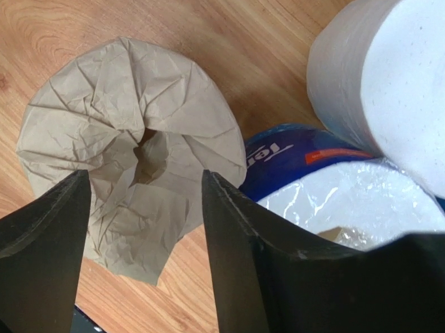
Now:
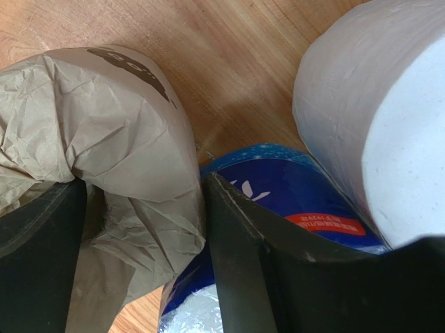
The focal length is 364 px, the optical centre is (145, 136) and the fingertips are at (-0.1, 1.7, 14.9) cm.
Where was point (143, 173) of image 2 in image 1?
[196, 115]
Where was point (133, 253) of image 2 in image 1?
[189, 182]
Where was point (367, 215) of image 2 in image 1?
[371, 141]
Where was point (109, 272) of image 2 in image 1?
[171, 205]
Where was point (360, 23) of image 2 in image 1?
[353, 10]
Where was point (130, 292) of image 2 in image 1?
[188, 222]
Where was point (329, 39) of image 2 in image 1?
[331, 27]
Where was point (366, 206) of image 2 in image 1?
[369, 134]
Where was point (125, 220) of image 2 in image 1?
[183, 159]
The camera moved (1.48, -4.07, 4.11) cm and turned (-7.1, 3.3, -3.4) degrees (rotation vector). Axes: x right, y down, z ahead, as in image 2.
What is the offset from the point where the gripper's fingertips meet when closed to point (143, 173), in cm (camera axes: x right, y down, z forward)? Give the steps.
Match in image 1: (196, 115)
Lens distortion: small
Corrected for the turn = (196, 115) rotated by (7.1, -3.3, 3.4) degrees = (178, 72)
Parallax in y = 72 − 173 = -101 px
Pixels from centre = 72 − 136 = -64 px
Depth = (focal length × move down − pixels from centre × move ahead) ÷ parallax = (364 × (-4.07) − (-64) × 4.11) ÷ (-101) = (-1481.48 − (-263.04)) ÷ (-101) = -1218.44 ÷ (-101) = 12.1 cm
Right of the camera = (x − centre x) × depth ÷ focal length = (143 − 145) × 12.1 ÷ 364 = -0.1 cm
Down from the camera = (y − centre y) × depth ÷ focal length = (173 − 136) × 12.1 ÷ 364 = 1.2 cm
From the fingertips = (right, down, depth) − fingertips = (-0.1, 1.2, 12.1) − (-0.1, 1.7, 14.9) = (0.0, -0.5, -2.8) cm
Between the fingers? no
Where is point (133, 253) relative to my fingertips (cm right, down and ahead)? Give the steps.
Match in image 1: (189, 182)
Lens distortion: small
Corrected for the turn = (189, 182) rotated by (7.1, -3.3, 3.4) degrees = (166, 138)
Parallax in y = 138 − 253 = -115 px
Pixels from centre = 138 − 136 = 2 px
Depth = (focal length × move down − pixels from centre × move ahead) ÷ parallax = (364 × (-4.07) − 2 × 4.11) ÷ (-115) = (-1481.48 − 8.22) ÷ (-115) = -1489.7 ÷ (-115) = 13.0 cm
Right of the camera = (x − centre x) × depth ÷ focal length = (133 − 145) × 13.0 ÷ 364 = -0.4 cm
Down from the camera = (y − centre y) × depth ÷ focal length = (253 − 136) × 13.0 ÷ 364 = 4.2 cm
From the fingertips = (right, down, depth) − fingertips = (-0.4, 4.2, 13.0) − (-0.1, 1.7, 14.9) = (-0.3, 2.5, -1.9) cm
Between the fingers? maybe
